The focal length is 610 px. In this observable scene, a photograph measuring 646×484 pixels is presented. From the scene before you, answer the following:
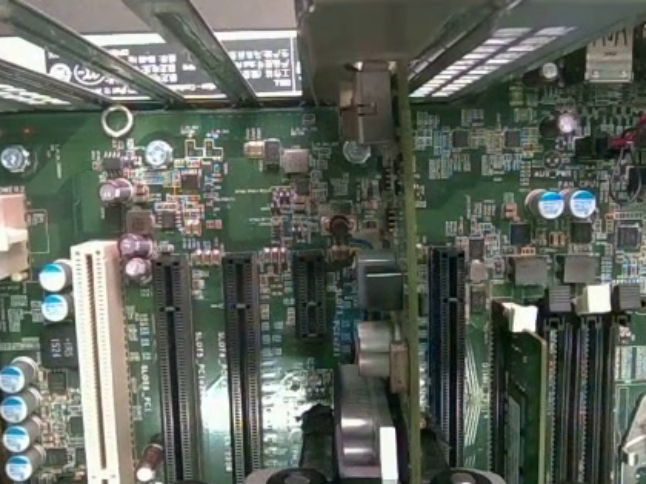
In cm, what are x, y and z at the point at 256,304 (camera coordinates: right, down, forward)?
(-2.0, 1.9, 18.2)

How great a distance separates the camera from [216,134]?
17.8cm

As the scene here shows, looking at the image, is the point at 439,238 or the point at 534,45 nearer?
the point at 534,45

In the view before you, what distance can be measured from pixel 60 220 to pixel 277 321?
0.232 feet

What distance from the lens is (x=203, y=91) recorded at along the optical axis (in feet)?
0.584

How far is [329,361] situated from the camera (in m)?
0.186

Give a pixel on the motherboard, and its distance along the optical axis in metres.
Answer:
(259, 172), 0.180 metres

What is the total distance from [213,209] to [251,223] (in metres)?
0.012

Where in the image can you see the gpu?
[406,328]

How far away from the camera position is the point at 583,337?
0.184 metres

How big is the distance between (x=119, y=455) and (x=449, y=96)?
13.9cm

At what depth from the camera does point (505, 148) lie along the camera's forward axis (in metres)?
0.180

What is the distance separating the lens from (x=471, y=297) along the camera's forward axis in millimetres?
185

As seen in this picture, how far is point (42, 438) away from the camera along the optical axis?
18.5 centimetres

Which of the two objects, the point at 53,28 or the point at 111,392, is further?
the point at 111,392

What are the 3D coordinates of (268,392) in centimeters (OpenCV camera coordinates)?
(-1.7, 4.6, 18.6)

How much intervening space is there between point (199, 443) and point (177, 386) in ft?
0.063

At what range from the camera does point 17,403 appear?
176 mm
